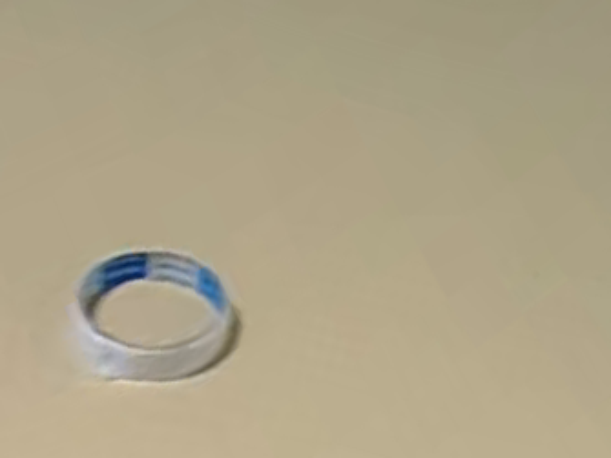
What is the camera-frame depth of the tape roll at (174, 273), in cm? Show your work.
Edge pixels: (68, 313), (235, 314)
True size across the view ≈ 9.0 cm
Size in the image = √((235 − 68)² + (314 − 313)²) = 167 px
Focal length ≈ 1090 px
Distance = focal length × true size ÷ size in the image = 1090 × 9.0 ÷ 167 = 58.7 cm
